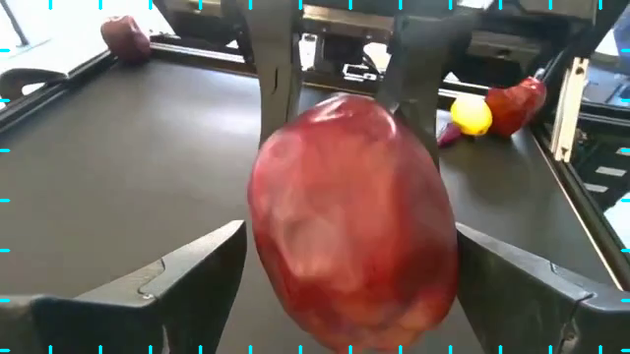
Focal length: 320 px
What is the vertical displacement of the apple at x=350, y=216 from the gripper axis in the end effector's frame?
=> 0.7 inches up.
